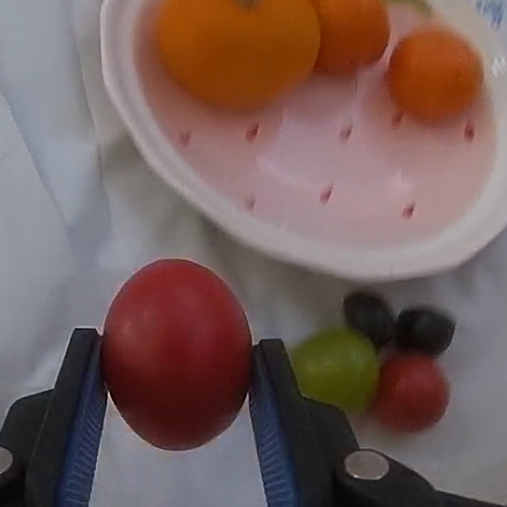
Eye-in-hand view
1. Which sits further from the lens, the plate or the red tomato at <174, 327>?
The plate.
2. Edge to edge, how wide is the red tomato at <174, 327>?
Approximately 3.0 cm.
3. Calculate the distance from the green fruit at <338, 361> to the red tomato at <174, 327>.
Approximately 9.7 cm.
